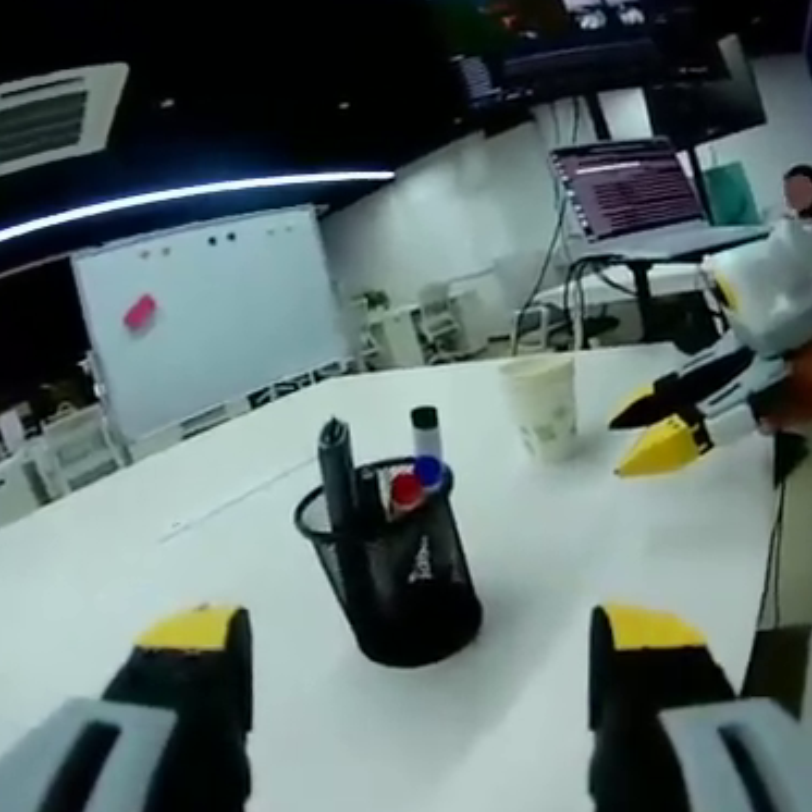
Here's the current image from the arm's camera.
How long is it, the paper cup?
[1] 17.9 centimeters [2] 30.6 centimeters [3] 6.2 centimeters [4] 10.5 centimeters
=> [4] 10.5 centimeters
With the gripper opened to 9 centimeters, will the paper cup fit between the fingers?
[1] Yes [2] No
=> [1] Yes
